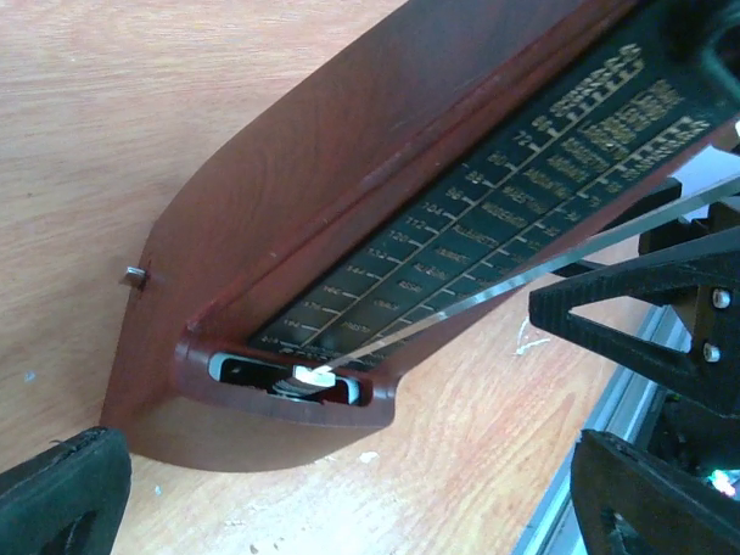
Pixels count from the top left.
Rotate the picture 90 degrees clockwise. Does the wood-grain metronome near x=476, y=136 end up above or below the metal pin near x=135, y=276? below
If a loop walks image rows from top to bottom, which of the screw near x=722, y=298 or the wood-grain metronome near x=476, y=136 does it hit first? the wood-grain metronome
The arm sets a ruler down so it separates the screw near x=722, y=298 from the metal pin near x=135, y=276. Which side of the ruler is the screw near x=722, y=298 on in the image, left or right? right
A graduated filter darkens the photo progressively toward its bottom edge. Which of the screw near x=722, y=298 or the wood-grain metronome near x=476, y=136 gets darkened more? the screw
Reading the image from right to left, which do you come to first, the wood-grain metronome near x=476, y=136 or the screw near x=722, y=298? the screw
